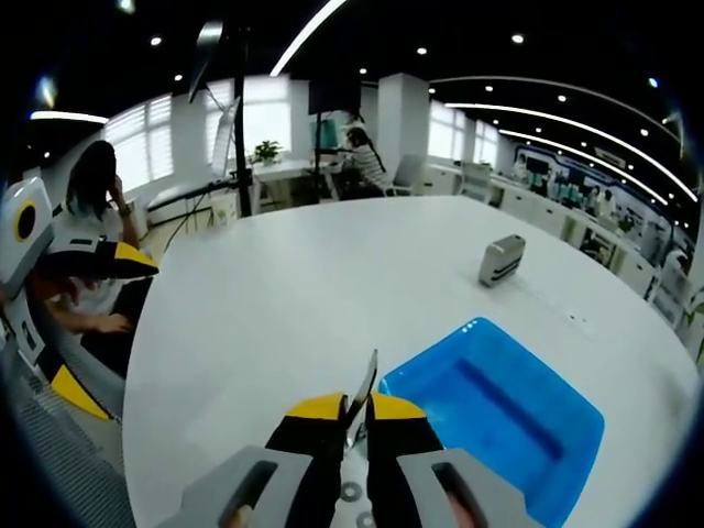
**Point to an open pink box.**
I don't see any open pink box in this image.

